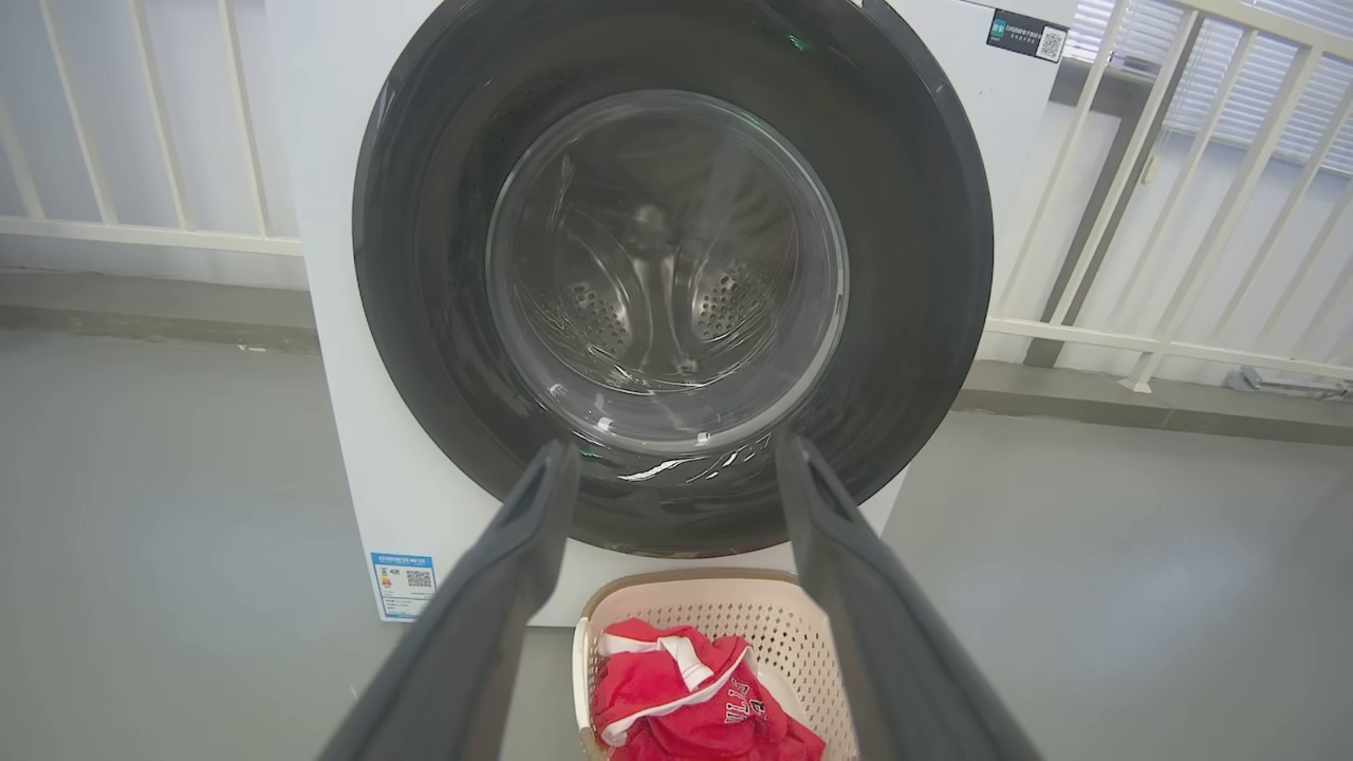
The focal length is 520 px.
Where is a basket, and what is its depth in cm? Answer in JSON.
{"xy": [735, 600], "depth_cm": 64.8}
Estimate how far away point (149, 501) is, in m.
0.81
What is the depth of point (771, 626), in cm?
66.3
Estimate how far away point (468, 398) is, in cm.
47.6
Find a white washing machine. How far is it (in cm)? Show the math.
Pixel: (646, 209)
Edges: (315, 312), (984, 312)
Size in the image = 984 - 315 = 669 px
Real size: about 57.0 cm
Depth = focal length * real size / size in the image = 520 * 57.0 / 669 = 44.3 cm
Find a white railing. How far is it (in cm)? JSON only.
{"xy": [1157, 341], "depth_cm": 154.7}
